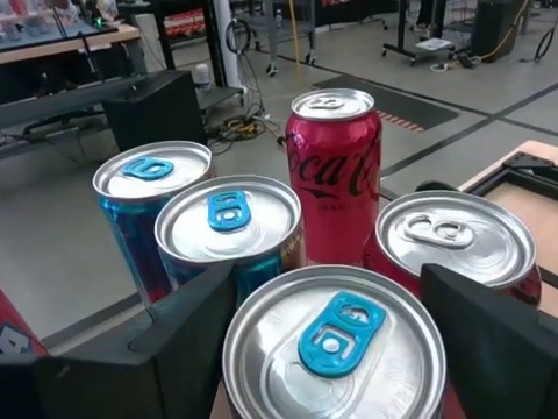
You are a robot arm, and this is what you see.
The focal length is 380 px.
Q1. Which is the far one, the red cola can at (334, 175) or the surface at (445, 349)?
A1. red cola can at (334, 175)

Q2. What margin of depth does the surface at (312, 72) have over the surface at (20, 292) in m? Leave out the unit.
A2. 2.2

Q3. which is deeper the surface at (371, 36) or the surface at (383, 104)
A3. surface at (371, 36)

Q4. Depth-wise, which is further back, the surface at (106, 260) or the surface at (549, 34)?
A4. surface at (549, 34)

